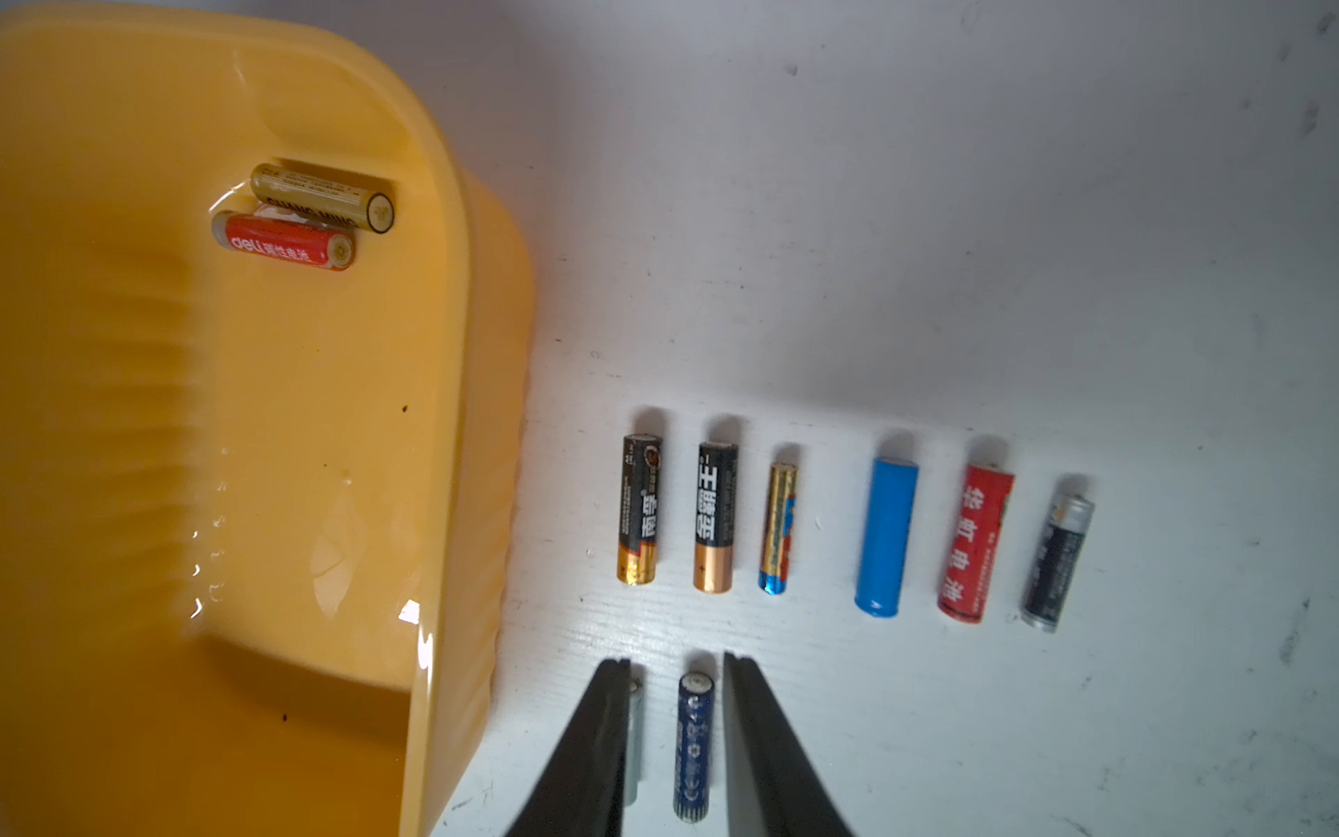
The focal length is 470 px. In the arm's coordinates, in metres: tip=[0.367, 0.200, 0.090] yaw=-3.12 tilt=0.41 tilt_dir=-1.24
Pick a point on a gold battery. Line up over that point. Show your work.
Gold battery: pixel (341, 204)
Going straight down, the gripper lands at: (695, 560)
Gap right in the image ≈ -0.124 m
Gap up in the image ≈ 0.113 m
Image right, in the arm's axes = (cos(yaw), sin(yaw)) = (cos(-3.12), sin(-3.12)) = (-1.000, -0.022)
Image up, in the arm's axes = (-sin(yaw), cos(yaw)) = (0.022, -1.000)
Move = gap right * image right + gap up * image up = -0.124 * (-1.000, -0.022) + 0.113 * (0.022, -1.000) = (0.126, -0.110) m
Target = tip + move = (0.367, 0.200) + (0.126, -0.110) = (0.493, 0.090) m
Distance to move = sqrt(0.126^2 + (-0.110)^2) = 0.167 m
Lined up before the move (within 0.02 m)? 0.167 >= 0.02, so no
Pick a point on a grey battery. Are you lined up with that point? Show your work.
Grey battery: pixel (1071, 510)
Going straight down, the gripper lands at: (695, 560)
Gap right in the image ≈ 0.118 m
Gap up in the image ≈ 0.019 m
Image right, in the arm's axes = (cos(yaw), sin(yaw)) = (cos(-3.12), sin(-3.12)) = (-1.000, -0.022)
Image up, in the arm's axes = (-sin(yaw), cos(yaw)) = (0.022, -1.000)
Move = gap right * image right + gap up * image up = 0.118 * (-1.000, -0.022) + 0.019 * (0.022, -1.000) = (-0.118, -0.022) m
Target = tip + move = (0.367, 0.200) + (-0.118, -0.022) = (0.249, 0.178) m
Distance to move = sqrt((-0.118)^2 + (-0.022)^2) = 0.120 m
Lined up (within 0.02 m)? 0.120 >= 0.02, so no
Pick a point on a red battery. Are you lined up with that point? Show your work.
Red battery: pixel (987, 486)
Going straight down, the gripper lands at: (695, 560)
Gap right in the image ≈ 0.092 m
Gap up in the image ≈ 0.026 m
Image right, in the arm's axes = (cos(yaw), sin(yaw)) = (cos(-3.12), sin(-3.12)) = (-1.000, -0.022)
Image up, in the arm's axes = (-sin(yaw), cos(yaw)) = (0.022, -1.000)
Move = gap right * image right + gap up * image up = 0.092 * (-1.000, -0.022) + 0.026 * (0.022, -1.000) = (-0.091, -0.028) m
Target = tip + move = (0.367, 0.200) + (-0.091, -0.028) = (0.276, 0.172) m
Distance to move = sqrt((-0.091)^2 + (-0.028)^2) = 0.095 m
Lined up (within 0.02 m)? 0.095 >= 0.02, so no
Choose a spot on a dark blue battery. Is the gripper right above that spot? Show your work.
Dark blue battery: pixel (895, 472)
Going straight down, the gripper lands at: (695, 560)
Gap right in the image ≈ 0.064 m
Gap up in the image ≈ 0.030 m
Image right, in the arm's axes = (cos(yaw), sin(yaw)) = (cos(-3.12), sin(-3.12)) = (-1.000, -0.022)
Image up, in the arm's axes = (-sin(yaw), cos(yaw)) = (0.022, -1.000)
Move = gap right * image right + gap up * image up = 0.064 * (-1.000, -0.022) + 0.030 * (0.022, -1.000) = (-0.063, -0.031) m
Target = tip + move = (0.367, 0.200) + (-0.063, -0.031) = (0.304, 0.169) m
Distance to move = sqrt((-0.063)^2 + (-0.031)^2) = 0.070 m
Lined up (within 0.02 m)? 0.070 >= 0.02, so no
